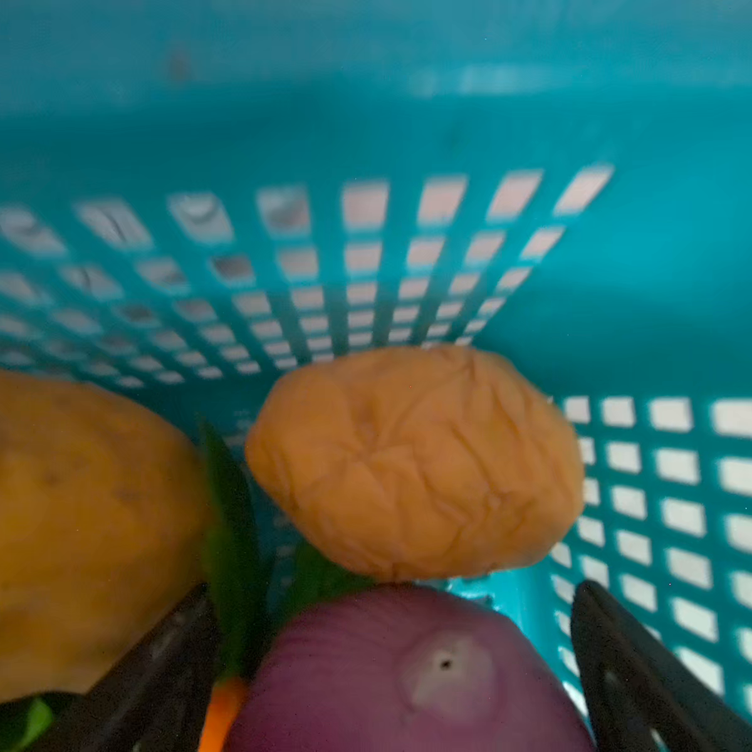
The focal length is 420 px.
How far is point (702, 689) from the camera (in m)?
0.064
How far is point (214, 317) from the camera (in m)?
0.083
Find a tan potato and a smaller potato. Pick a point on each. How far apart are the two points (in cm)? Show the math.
Tan potato: at (0, 515), depth ≈ 6.9 cm
Smaller potato: at (414, 455), depth ≈ 8.5 cm
Offset in the image plane ≈ 6.9 cm
Depth offset = 8.5 − 6.9 = 1.6 cm
Total distance = √(offset in the image plane² + depth offset²) = √(6.9² + 1.6²) = 7.1 cm
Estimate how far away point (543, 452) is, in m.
0.089
